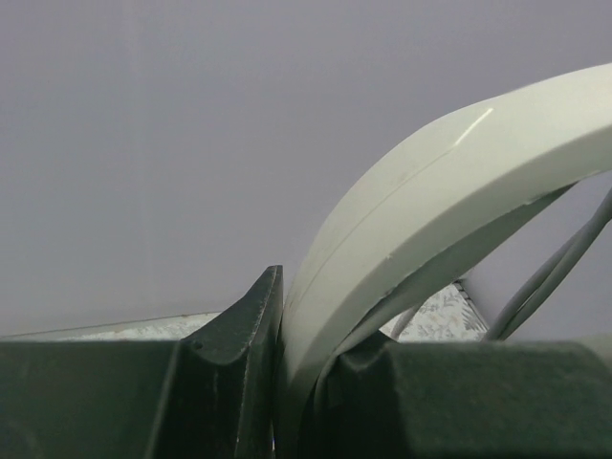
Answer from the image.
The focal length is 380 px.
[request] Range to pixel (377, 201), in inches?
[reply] 3.1 inches
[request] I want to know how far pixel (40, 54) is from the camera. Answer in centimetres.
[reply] 42.6 centimetres
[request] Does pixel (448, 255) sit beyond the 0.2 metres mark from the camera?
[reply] no
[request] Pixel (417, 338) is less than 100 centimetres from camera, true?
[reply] yes
